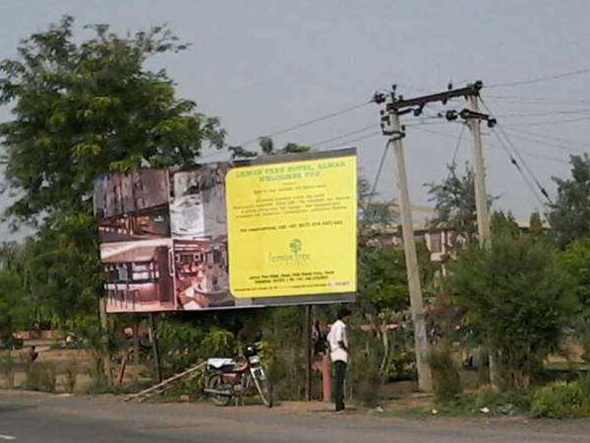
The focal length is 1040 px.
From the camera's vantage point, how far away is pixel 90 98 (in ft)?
81.7

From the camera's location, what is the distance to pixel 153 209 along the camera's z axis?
23.0 m

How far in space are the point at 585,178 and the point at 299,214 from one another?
160ft

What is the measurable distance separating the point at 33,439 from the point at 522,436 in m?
6.59

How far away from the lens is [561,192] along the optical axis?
67424mm

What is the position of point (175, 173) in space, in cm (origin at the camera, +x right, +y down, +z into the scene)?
(-261, -104, 2267)

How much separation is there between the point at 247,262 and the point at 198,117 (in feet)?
18.7

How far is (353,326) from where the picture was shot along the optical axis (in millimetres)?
26421

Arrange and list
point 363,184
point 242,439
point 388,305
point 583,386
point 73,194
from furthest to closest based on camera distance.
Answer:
point 363,184, point 388,305, point 73,194, point 583,386, point 242,439

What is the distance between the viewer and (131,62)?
2577 cm

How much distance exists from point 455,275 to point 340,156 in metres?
3.32

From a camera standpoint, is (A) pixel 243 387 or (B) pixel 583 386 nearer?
(B) pixel 583 386

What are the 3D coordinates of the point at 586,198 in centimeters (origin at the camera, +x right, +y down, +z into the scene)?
(1744, -125, 6604)

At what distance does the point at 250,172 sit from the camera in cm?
2173

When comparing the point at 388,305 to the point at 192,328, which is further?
the point at 388,305

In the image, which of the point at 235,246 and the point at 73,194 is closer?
the point at 235,246

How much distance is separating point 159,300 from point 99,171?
4343mm

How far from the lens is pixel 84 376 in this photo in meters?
30.0

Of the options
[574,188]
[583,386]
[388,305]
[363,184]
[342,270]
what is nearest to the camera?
[583,386]

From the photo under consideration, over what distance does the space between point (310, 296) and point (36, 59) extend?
33.8 feet

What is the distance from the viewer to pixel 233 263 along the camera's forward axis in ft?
72.4

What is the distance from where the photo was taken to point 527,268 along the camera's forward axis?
62.1ft

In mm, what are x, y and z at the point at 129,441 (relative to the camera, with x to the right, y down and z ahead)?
(-2199, 2936, 13602)
